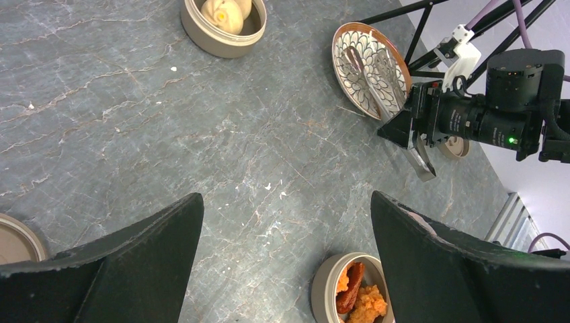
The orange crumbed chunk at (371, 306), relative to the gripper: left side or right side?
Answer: Right, as far as I can tell.
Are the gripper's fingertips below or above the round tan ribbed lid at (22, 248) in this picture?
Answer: In the picture, the gripper's fingertips are above the round tan ribbed lid at (22, 248).
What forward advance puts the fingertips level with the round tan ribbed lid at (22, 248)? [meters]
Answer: Around 0.026 m forward.
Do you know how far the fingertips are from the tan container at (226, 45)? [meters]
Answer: About 0.313 m from the tan container at (226, 45).
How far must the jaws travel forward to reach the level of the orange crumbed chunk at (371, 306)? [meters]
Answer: It's 0.018 m.
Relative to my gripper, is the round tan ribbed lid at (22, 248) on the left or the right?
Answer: Easy: left.
